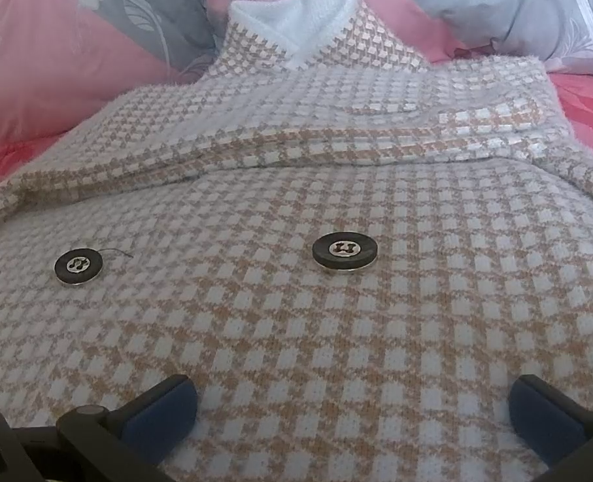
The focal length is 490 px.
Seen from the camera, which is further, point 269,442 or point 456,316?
point 456,316

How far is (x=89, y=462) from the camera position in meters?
0.072

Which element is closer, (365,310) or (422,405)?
(422,405)

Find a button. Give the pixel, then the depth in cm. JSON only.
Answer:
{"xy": [345, 252], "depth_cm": 20.7}

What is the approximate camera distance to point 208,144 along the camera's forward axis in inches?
12.14

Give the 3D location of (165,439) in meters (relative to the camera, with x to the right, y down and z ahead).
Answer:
(-0.035, 0.050, 0.116)

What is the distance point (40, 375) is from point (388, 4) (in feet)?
1.276

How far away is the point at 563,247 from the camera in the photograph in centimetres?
18.6

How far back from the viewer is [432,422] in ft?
0.411

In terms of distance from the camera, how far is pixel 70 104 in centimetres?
48.1

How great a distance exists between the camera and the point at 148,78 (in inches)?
19.69

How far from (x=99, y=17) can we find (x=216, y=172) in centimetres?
29.9

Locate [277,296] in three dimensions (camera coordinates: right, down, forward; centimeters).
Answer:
(-0.7, 2.1, 18.9)

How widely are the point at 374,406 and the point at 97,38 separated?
48.7 centimetres

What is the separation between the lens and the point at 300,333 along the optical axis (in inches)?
6.64

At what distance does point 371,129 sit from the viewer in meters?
0.301

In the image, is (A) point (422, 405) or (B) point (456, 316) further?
(B) point (456, 316)

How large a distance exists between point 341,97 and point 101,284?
0.731 ft

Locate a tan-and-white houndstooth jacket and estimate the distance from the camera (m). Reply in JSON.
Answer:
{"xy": [344, 182], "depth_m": 0.267}
